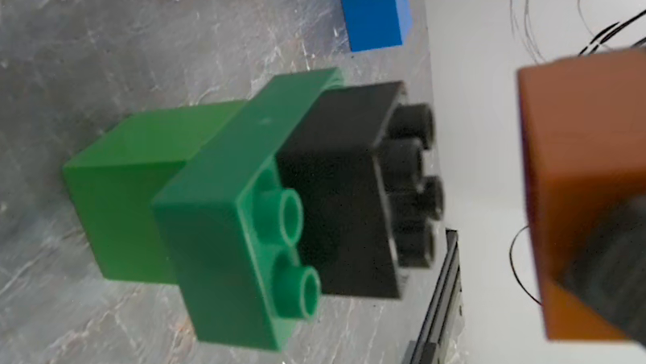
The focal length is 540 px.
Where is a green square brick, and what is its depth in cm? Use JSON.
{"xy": [225, 213], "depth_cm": 9.2}
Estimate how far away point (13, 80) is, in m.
0.119
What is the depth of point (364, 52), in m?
0.358
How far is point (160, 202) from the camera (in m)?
0.098
